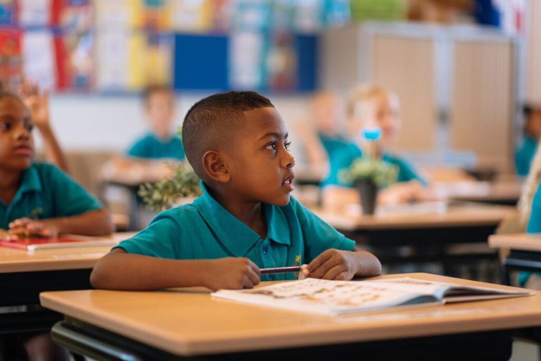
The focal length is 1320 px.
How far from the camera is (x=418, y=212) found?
600 centimetres

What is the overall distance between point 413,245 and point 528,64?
28.9 feet

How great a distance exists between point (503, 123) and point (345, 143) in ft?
7.92

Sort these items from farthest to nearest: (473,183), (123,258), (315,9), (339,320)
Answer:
(315,9) → (473,183) → (123,258) → (339,320)

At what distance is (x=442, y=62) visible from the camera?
13139 mm

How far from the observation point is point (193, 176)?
3929 millimetres

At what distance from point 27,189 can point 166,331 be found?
248 cm

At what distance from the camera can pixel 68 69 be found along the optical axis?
10726 mm

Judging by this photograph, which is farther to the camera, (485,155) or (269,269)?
(485,155)

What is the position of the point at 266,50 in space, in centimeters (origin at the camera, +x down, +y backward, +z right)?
(-120, -1220, -4)

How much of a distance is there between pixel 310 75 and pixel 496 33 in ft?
7.21

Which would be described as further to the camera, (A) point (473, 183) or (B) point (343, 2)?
(B) point (343, 2)

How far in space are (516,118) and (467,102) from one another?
2.69ft

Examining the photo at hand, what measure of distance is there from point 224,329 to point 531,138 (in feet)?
37.3

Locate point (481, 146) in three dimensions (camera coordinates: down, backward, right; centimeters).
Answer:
(-36, -1370, 219)

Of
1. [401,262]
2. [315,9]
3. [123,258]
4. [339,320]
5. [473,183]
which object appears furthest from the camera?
[315,9]

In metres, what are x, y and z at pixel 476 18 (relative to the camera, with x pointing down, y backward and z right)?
(-1.71, -13.90, 2.16)

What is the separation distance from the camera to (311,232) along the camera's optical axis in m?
2.93

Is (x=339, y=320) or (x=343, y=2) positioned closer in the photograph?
(x=339, y=320)

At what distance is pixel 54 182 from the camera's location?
14.2 ft

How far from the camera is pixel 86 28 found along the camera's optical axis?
10.8m

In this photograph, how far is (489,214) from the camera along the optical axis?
598cm

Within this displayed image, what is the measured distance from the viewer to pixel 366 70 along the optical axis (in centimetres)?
1237
